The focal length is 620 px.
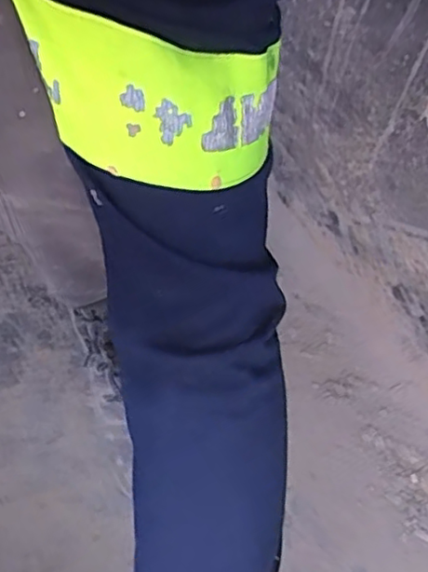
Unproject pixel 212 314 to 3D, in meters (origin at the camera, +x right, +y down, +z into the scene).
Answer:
(-0.001, 0.013, 0.283)

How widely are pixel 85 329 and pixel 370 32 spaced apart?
0.32 m

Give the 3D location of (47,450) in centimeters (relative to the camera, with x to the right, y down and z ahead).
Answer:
(-17.2, 17.0, 62.2)

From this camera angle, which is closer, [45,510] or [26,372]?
[45,510]

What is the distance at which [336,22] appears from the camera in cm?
45.5

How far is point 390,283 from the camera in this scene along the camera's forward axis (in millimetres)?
589

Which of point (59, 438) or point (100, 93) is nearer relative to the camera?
point (100, 93)

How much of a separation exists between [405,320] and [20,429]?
0.40 meters

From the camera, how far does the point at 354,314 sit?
0.67 m

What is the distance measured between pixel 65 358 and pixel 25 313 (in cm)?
7.1

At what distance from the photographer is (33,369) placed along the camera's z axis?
661 mm

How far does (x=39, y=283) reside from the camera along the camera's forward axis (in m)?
0.70

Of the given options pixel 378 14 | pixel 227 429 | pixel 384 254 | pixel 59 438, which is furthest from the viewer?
pixel 59 438

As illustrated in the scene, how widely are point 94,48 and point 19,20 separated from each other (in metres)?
0.03

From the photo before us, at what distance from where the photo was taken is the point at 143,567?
0.31m

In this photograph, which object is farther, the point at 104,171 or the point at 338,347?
the point at 338,347

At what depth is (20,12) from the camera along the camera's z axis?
207 mm

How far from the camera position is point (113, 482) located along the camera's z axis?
608 mm

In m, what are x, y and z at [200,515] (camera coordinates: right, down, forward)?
(-0.007, 0.114, 0.297)

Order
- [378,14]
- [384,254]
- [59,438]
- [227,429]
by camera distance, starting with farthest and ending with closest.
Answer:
[59,438] → [384,254] → [378,14] → [227,429]

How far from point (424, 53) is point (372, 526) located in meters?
0.43

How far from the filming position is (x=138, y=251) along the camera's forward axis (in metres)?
0.26

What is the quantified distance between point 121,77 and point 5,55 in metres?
0.04
